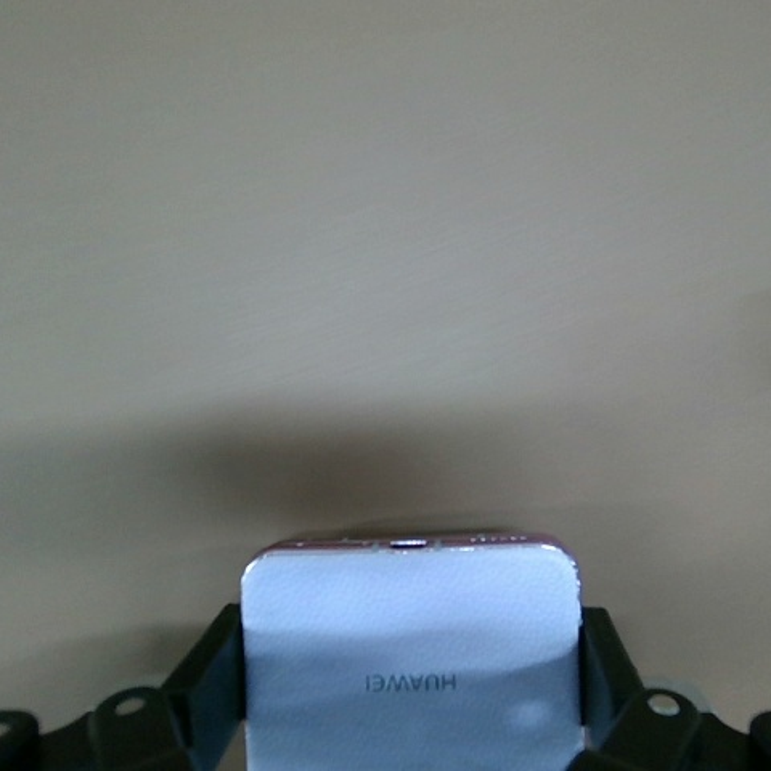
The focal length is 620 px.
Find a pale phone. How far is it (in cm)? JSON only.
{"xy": [420, 651], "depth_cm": 12.8}
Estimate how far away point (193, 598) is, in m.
0.156
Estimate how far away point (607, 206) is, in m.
0.169
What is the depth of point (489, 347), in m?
0.166
